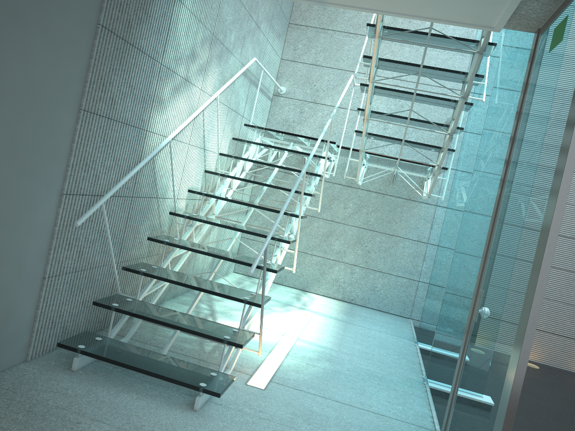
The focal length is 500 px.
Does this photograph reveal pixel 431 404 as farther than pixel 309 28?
No

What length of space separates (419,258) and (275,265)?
2579 millimetres

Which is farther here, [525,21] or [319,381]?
[319,381]

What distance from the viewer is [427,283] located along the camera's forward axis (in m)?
4.40

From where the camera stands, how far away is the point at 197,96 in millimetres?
3544

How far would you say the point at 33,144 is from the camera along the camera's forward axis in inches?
81.8

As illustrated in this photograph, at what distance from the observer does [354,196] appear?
5.31 metres

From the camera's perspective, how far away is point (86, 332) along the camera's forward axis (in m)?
2.56

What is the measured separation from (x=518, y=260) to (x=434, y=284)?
2.17 metres

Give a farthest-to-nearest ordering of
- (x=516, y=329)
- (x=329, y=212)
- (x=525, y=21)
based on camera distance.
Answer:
(x=329, y=212)
(x=525, y=21)
(x=516, y=329)

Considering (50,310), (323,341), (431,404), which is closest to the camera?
(50,310)

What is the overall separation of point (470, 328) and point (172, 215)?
2161 mm

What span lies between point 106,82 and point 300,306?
2902mm

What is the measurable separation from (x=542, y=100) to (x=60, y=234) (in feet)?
7.23

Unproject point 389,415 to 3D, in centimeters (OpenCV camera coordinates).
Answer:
(54, 116, 265)

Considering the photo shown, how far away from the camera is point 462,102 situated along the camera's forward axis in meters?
3.32

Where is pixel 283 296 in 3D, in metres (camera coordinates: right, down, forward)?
(-0.04, 0.97, 4.94)

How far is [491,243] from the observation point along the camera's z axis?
2285 millimetres

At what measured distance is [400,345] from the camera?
13.4 ft

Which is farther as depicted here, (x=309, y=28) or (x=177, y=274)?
(x=309, y=28)

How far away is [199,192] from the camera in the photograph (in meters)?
3.48

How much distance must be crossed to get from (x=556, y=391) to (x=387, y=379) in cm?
172

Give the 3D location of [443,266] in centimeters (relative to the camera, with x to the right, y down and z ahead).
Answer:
(114, 50, 366)
